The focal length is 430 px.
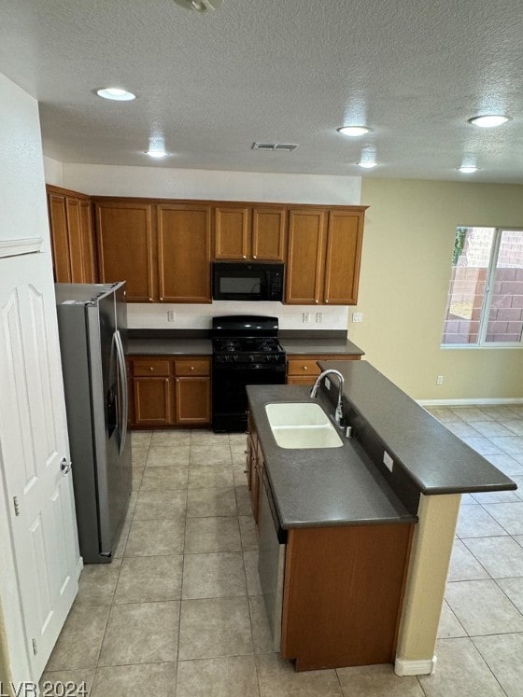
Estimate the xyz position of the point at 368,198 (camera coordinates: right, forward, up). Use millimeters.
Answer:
(1185, 4814, 1665)

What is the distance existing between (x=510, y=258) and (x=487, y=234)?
46cm

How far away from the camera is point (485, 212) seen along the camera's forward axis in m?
5.05

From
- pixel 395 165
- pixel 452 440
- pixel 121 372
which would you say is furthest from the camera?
pixel 395 165

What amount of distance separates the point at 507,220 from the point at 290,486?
4649 mm

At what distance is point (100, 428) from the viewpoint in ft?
8.38

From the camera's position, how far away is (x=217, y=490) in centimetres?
357

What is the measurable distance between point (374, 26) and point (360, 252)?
3360 mm

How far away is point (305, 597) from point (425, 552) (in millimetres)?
576

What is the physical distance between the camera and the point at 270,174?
459 centimetres

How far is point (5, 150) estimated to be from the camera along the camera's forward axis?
1730 mm

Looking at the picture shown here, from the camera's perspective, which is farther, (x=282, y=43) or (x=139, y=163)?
(x=139, y=163)

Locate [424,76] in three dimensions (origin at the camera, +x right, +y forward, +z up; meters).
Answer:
(0.61, 1.62, 1.01)

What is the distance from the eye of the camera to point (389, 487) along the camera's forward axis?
6.94 feet

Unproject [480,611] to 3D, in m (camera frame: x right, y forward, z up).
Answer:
(1.27, 2.50, -1.53)

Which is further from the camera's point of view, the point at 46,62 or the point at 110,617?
the point at 110,617

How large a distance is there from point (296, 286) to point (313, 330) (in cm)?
66

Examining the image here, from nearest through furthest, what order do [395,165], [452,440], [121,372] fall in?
[452,440], [121,372], [395,165]

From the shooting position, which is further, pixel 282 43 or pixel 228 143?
pixel 228 143

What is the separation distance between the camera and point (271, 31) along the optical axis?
4.25 feet

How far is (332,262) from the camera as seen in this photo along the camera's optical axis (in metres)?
4.55

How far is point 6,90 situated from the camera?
5.72 ft

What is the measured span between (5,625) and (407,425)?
2.02 metres
